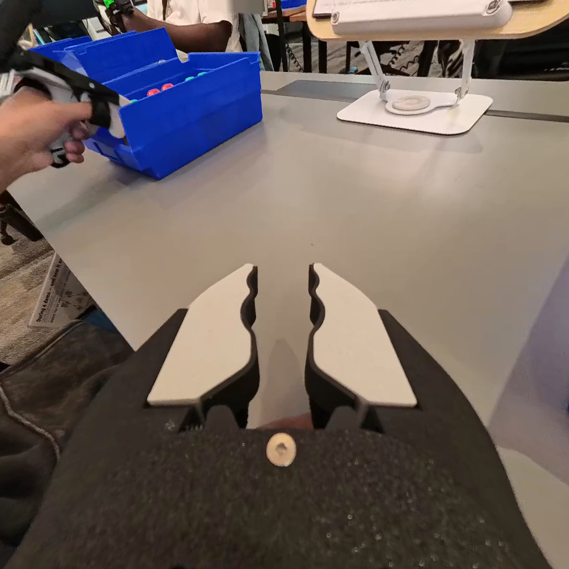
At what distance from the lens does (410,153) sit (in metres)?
0.344

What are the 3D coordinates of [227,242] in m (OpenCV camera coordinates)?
(-0.066, -0.048, 0.276)

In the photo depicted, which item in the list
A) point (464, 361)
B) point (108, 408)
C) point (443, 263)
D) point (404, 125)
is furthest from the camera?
point (404, 125)

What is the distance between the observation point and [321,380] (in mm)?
69

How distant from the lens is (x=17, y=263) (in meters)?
1.529

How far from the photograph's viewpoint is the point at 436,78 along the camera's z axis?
51.5 cm

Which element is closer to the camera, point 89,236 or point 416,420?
point 416,420

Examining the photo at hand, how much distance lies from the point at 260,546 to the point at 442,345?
0.179 metres

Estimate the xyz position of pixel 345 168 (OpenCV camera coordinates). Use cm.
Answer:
(8.8, -16.6, 34.2)

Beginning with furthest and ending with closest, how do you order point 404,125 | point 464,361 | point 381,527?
point 404,125, point 464,361, point 381,527

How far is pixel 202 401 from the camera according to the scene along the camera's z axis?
0.062m

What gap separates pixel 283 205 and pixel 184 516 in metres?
0.300

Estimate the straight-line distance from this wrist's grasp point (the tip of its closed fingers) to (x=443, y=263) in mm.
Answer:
163

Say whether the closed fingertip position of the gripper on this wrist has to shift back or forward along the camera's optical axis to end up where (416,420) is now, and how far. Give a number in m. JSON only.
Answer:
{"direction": "back", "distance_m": 0.085}

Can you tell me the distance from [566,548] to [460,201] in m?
0.273

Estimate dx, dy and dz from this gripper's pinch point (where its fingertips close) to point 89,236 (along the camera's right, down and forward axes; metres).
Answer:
(-0.260, -0.054, 0.175)

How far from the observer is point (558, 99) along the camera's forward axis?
38.4cm

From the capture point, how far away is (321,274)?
0.378ft

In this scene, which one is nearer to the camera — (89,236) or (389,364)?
(389,364)

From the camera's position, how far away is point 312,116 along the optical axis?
0.478m

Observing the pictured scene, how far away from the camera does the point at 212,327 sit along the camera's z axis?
0.085 meters

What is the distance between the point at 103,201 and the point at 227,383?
17.21 inches

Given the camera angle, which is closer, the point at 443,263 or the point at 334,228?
the point at 443,263

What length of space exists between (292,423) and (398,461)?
0.400 feet

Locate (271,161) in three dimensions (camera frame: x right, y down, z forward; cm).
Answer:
(-2.1, -19.9, 38.5)

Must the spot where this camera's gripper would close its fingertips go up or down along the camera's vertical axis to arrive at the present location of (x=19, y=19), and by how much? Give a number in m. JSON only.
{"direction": "up", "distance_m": 0.300}

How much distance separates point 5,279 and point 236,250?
199.9 centimetres
